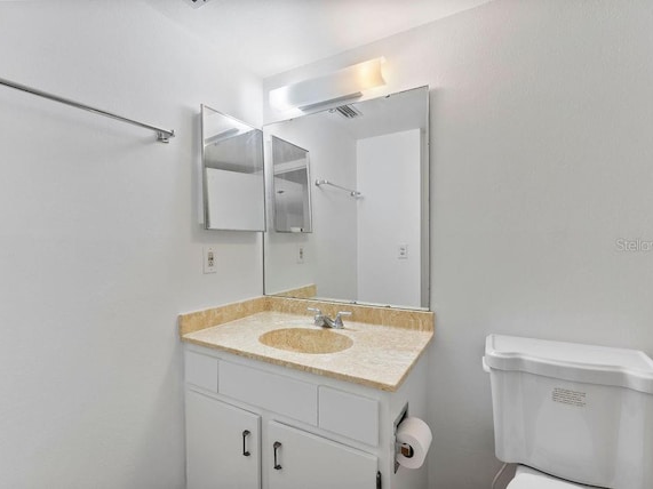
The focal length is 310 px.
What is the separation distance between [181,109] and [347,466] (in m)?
1.60

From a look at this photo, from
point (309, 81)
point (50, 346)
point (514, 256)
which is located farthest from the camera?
point (309, 81)

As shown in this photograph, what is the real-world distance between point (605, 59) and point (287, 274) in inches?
65.8

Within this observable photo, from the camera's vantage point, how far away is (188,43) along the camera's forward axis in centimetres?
147

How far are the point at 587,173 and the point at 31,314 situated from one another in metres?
2.00

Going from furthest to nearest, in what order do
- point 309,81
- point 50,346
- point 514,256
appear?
point 309,81
point 514,256
point 50,346

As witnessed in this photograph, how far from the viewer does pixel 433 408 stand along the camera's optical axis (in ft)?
4.74

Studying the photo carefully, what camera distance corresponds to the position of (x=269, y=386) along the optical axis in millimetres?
1185

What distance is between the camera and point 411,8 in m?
1.37

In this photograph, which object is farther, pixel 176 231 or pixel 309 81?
pixel 309 81

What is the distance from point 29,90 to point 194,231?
2.46 feet

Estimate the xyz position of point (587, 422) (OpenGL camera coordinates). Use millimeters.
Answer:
(828, -566, -1019)

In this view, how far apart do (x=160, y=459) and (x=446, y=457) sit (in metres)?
1.26

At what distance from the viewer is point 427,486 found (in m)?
1.45

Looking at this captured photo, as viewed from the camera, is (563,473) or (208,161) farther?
(208,161)

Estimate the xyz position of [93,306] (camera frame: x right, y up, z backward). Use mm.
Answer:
(-857, -228, -1119)

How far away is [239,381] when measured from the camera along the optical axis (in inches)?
49.4

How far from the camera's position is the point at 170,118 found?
139 centimetres

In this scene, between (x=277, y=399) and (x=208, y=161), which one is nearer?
(x=277, y=399)

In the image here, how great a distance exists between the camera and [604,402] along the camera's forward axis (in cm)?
100

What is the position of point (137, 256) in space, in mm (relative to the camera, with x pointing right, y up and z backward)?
(-776, -49, -1256)

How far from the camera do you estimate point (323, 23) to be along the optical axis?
1.45 meters

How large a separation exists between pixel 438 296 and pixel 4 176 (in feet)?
5.41
